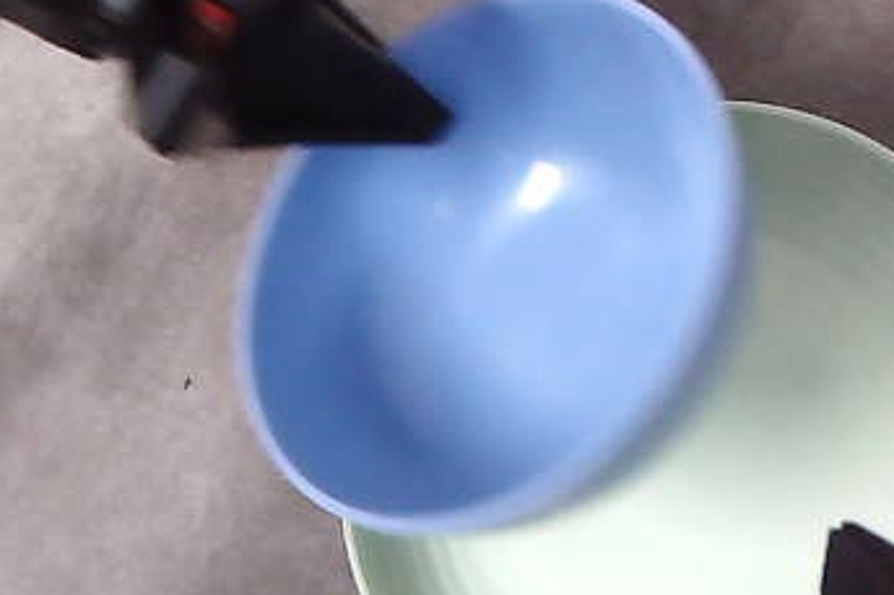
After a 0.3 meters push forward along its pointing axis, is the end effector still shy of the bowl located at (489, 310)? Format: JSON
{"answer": false}

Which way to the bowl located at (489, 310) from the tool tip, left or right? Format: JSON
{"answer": "right"}

